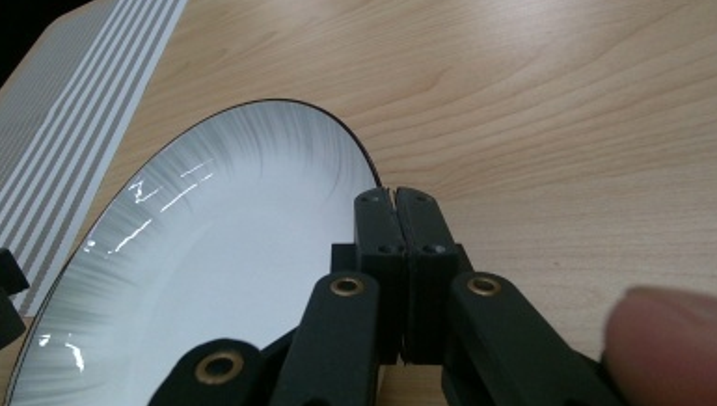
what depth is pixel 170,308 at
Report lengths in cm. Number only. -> 19.9
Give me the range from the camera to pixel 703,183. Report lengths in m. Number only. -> 0.146
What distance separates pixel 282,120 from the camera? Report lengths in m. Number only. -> 0.190
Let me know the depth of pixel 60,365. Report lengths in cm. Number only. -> 18.5
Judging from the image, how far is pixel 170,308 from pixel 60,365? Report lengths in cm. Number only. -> 5.1
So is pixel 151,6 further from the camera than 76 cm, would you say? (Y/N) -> N
